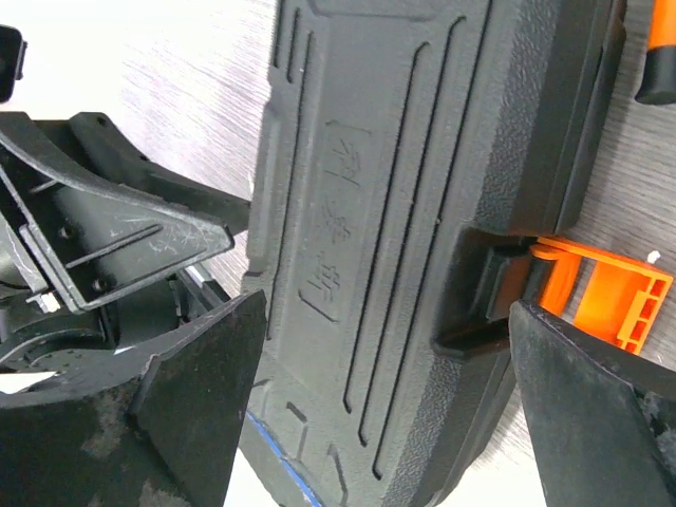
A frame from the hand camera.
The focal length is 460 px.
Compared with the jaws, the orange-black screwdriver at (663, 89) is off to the right.
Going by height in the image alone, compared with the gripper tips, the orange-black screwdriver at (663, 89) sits higher.
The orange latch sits 9 centimetres from the gripper's fingertips.
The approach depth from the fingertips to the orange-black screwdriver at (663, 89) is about 5 centimetres.
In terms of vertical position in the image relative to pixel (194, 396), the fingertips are further up.
